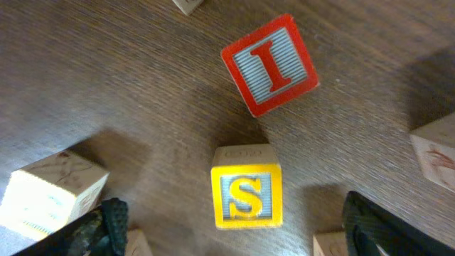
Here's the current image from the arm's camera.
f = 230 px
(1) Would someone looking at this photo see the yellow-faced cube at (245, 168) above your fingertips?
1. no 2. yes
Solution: 2
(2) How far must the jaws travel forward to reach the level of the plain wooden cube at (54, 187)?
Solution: 1.2 cm
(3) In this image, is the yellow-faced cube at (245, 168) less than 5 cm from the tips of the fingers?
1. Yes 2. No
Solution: 1
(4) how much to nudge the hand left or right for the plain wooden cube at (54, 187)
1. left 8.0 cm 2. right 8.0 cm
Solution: 1
